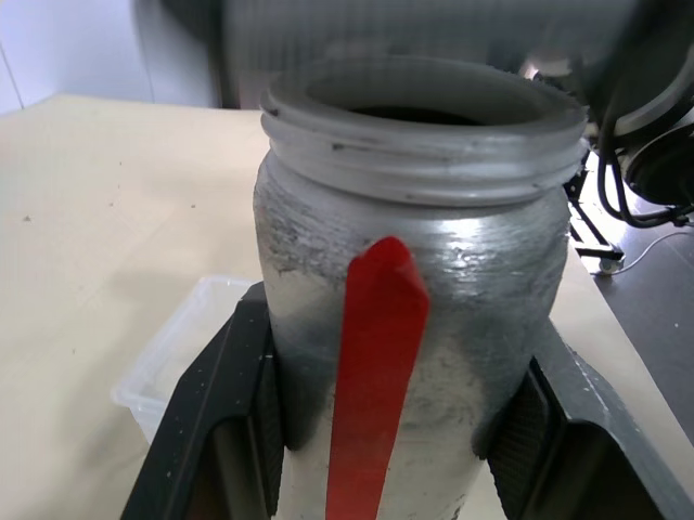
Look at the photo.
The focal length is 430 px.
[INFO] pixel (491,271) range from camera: 5.5cm.
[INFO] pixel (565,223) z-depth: 6.1cm.
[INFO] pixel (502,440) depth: 7.2cm.
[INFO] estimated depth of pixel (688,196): 28.5cm.
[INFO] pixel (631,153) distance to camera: 27.8cm.
